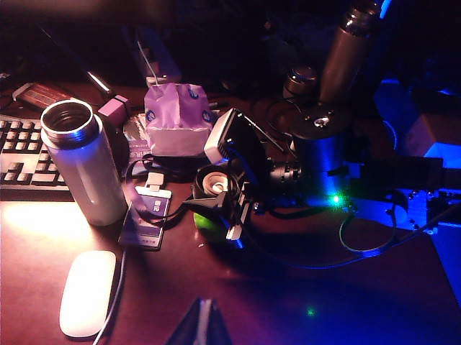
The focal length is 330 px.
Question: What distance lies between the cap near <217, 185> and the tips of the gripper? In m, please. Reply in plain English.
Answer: roughly 0.344 meters

